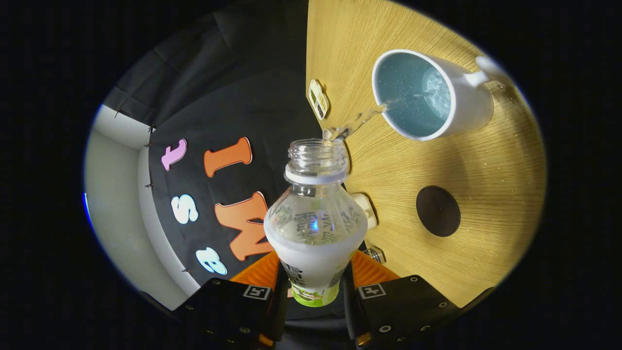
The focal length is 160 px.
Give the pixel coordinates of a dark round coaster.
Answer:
[438,211]

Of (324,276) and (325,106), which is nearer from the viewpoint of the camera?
(324,276)

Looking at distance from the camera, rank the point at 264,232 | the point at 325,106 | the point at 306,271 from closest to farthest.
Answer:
the point at 306,271 < the point at 325,106 < the point at 264,232

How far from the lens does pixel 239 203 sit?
29.49 inches

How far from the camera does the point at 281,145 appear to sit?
0.789 metres

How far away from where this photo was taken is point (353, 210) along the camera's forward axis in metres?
0.085

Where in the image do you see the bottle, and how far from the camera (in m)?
(313, 228), 0.075 m

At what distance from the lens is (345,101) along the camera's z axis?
1.355 ft

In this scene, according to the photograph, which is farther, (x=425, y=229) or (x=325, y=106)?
(x=325, y=106)

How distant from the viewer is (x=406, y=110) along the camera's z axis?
0.134m

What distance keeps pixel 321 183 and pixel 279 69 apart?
120.5 centimetres

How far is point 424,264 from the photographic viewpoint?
0.944ft

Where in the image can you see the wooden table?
[486,194]

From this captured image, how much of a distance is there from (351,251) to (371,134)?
36.3 cm

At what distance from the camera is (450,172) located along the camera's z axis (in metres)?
0.175

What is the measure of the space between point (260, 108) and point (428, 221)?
0.990 metres

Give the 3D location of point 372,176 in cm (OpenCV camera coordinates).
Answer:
(17.5, -1.8, 45.8)

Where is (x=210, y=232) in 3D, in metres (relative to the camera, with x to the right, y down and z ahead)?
(-0.610, 0.343, 0.740)

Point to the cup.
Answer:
(427, 95)

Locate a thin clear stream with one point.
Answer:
[369, 116]

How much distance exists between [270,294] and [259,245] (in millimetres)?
773

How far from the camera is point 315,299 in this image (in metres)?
0.114
